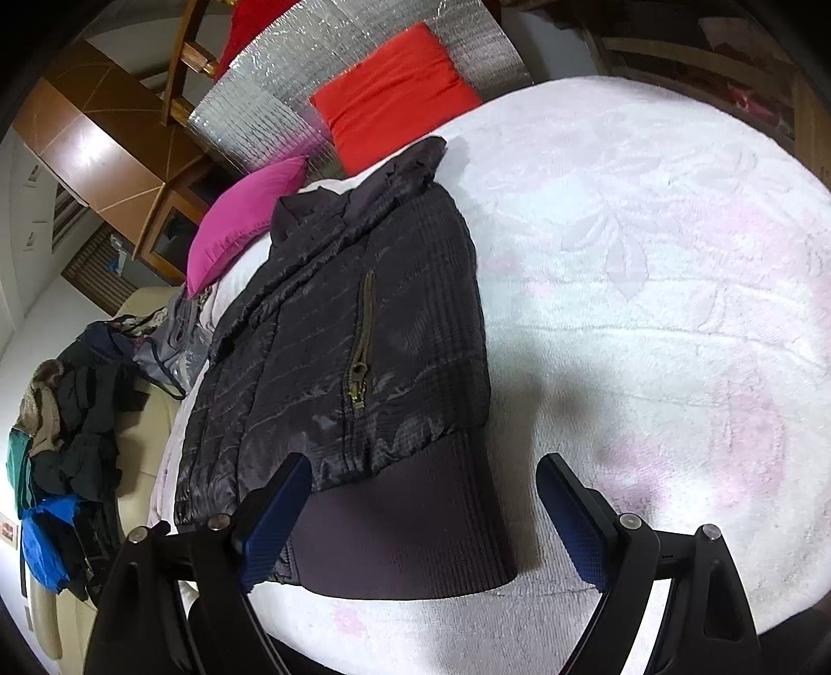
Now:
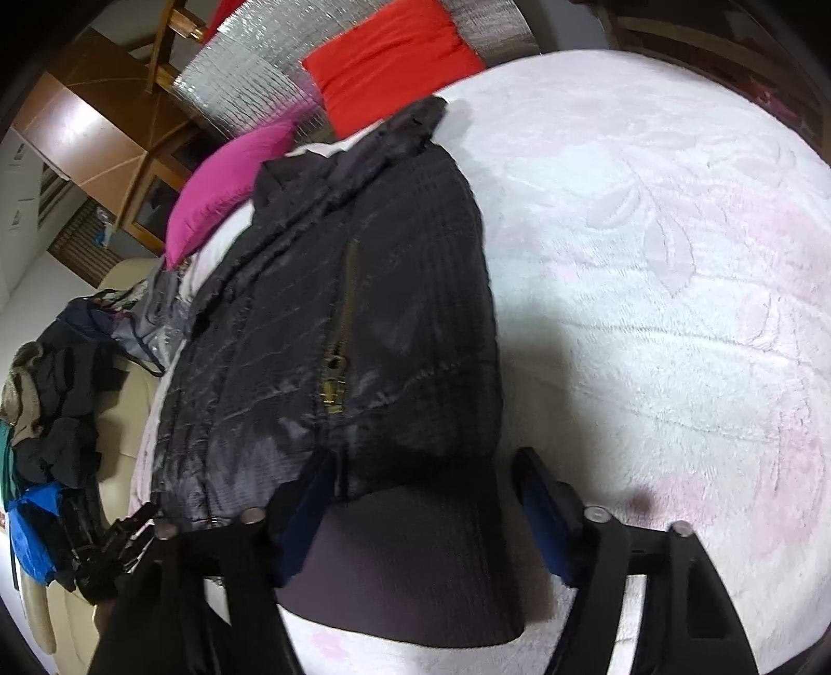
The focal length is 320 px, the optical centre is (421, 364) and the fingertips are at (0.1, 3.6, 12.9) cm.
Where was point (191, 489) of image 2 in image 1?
[222, 490]
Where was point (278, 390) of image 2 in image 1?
[310, 395]
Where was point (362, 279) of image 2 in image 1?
[378, 303]
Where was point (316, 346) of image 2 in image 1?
[341, 358]
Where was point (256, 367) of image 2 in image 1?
[287, 379]
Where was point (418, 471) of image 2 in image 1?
[424, 441]
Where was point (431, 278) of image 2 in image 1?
[433, 299]
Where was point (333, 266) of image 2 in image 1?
[352, 293]
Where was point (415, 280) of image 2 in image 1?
[421, 301]
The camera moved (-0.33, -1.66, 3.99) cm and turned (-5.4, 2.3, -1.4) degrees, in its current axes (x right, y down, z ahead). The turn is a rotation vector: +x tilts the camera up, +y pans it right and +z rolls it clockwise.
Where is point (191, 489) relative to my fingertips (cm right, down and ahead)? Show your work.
In image 1: (222, 490)
Lens distortion: too large to triangulate
Depth by eye ≈ 21.9 cm
Right of the camera ≈ -21.0 cm
Down from the camera ≈ 11.4 cm
From the fingertips = (right, down, depth) - fingertips = (-21.0, 11.4, 21.9) - (0.1, 3.6, 12.9) = (-21.1, 7.8, 9.0) cm
Is that point where the fingertips would close? no
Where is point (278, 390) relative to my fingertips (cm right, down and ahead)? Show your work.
In image 1: (310, 395)
Lens distortion: small
Without the rotation = (310, 395) rotated by (5.4, -2.3, 1.4) degrees = (296, 362)
Disparity in y = 362 - 390 = -28 px
Pixels from centre = 362 - 364 = -2 px
Depth = (focal length · move down - pixels from centre · move ahead) / disparity = (320 · (-1.66) - (-2) · 3.99) / (-28) = (-531.2 - (-7.98)) / (-28) = -523.22 / (-28) = 18.7 cm
Right of the camera ≈ -9.0 cm
Down from the camera ≈ 1.6 cm
From the fingertips = (right, down, depth) - fingertips = (-9.0, 1.6, 18.7) - (0.1, 3.6, 12.9) = (-9.1, -2.0, 5.8) cm
Is that point where the fingertips would close? no
